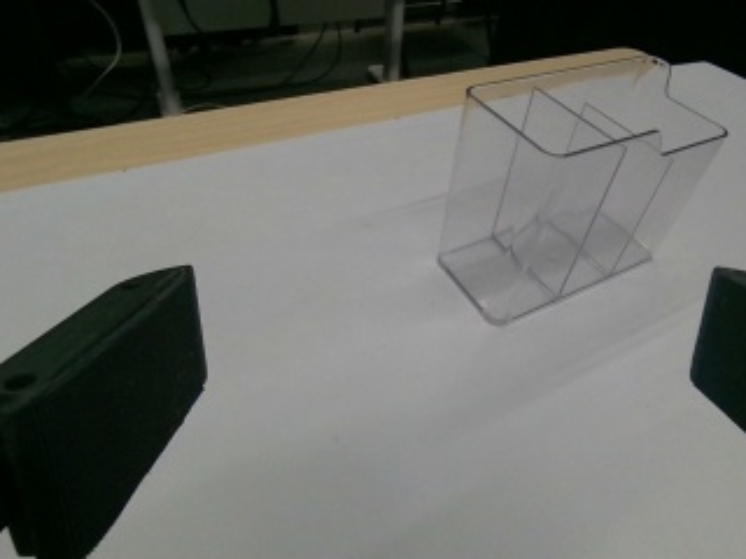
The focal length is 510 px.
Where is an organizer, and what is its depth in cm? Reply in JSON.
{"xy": [583, 152], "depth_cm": 19.4}
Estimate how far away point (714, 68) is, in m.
0.548
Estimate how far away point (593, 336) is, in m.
0.263
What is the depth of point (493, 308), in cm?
26.1
